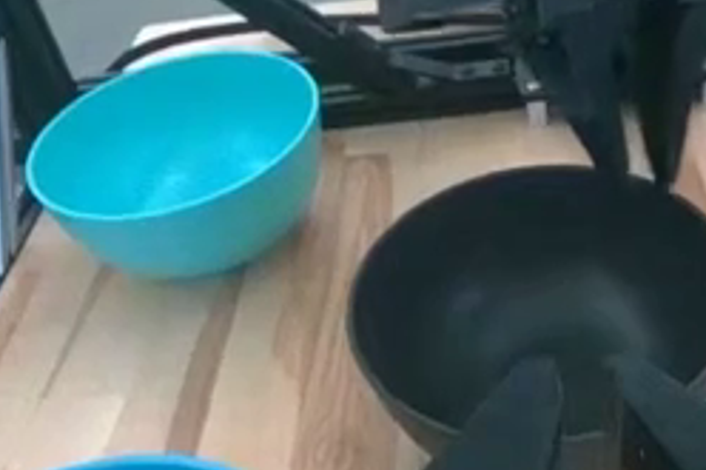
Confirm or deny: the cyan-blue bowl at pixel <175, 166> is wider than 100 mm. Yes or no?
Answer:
yes
